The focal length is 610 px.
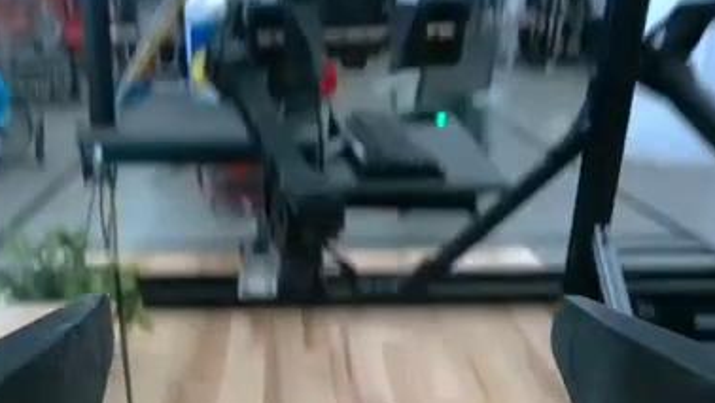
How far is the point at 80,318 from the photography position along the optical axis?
0.088 metres

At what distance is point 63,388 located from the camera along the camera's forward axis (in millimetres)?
81

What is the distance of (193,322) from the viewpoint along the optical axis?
0.678m

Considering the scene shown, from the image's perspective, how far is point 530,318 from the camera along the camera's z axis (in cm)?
73.5

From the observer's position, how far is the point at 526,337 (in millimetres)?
697

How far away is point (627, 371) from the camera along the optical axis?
0.302ft

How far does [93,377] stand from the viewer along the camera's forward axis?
92 mm
